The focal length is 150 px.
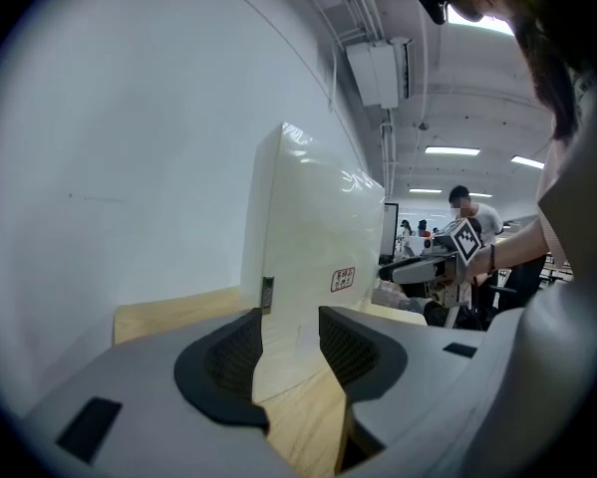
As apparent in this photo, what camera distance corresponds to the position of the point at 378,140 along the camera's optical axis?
92.74 inches

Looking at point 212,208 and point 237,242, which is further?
point 237,242

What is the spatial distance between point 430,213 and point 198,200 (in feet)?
16.054

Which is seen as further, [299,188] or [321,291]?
[321,291]

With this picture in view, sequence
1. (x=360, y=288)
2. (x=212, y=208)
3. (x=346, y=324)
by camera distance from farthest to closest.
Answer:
(x=212, y=208) > (x=360, y=288) > (x=346, y=324)

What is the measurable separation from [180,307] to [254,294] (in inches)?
12.30

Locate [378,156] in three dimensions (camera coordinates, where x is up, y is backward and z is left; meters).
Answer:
(1.683, -2.653, -1.649)

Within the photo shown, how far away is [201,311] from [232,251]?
21.5cm

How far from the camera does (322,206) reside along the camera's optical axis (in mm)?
150

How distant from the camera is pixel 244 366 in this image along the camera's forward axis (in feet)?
0.270

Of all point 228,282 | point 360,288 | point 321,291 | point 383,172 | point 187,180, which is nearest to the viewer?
point 321,291

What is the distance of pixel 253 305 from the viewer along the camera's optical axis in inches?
4.98

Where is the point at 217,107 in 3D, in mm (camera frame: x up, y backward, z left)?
(391, -322, 238)

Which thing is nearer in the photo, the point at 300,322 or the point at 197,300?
the point at 300,322

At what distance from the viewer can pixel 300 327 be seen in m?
0.149

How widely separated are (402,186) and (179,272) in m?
4.730

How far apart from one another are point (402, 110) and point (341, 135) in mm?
1859

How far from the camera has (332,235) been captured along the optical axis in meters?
0.163

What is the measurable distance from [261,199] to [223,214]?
1.182ft

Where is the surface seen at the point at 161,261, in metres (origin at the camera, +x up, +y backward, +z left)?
(-0.057, -0.289, 0.332)

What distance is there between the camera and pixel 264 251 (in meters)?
0.116

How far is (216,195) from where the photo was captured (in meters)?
0.396

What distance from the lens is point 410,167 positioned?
9.913ft
